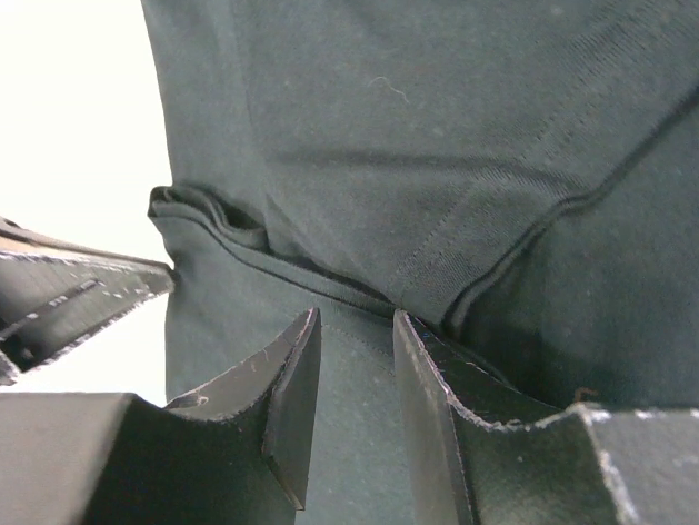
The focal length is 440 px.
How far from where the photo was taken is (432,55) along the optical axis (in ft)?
0.397

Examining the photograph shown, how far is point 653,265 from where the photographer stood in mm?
93

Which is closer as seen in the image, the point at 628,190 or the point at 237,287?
the point at 628,190

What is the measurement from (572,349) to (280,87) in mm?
133

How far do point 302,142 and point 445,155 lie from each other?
0.060 metres

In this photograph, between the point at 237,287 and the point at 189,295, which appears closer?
the point at 237,287

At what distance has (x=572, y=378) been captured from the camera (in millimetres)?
112

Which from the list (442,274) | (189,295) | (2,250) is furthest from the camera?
(189,295)

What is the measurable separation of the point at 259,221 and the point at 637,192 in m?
0.146

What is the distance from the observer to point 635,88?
90 millimetres

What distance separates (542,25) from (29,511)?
12.2 centimetres

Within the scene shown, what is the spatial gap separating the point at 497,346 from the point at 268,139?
0.115m

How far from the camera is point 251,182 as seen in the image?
0.638 feet

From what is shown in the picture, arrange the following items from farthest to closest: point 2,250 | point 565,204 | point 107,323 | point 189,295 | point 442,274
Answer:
point 189,295, point 107,323, point 2,250, point 442,274, point 565,204

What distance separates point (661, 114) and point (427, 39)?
0.206 feet

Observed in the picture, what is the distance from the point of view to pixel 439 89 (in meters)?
0.121

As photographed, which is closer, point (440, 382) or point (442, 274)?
point (440, 382)

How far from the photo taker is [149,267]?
22.3 centimetres

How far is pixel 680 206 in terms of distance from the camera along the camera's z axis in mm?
89

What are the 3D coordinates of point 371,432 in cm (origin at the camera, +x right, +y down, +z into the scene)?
(0.9, 6.8, 17.5)

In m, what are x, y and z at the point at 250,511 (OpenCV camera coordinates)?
(-0.015, 0.039, 0.068)

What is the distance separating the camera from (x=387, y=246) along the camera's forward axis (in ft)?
0.468

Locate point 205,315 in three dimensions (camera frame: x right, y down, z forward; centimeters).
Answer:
(-8.0, 2.9, 24.5)
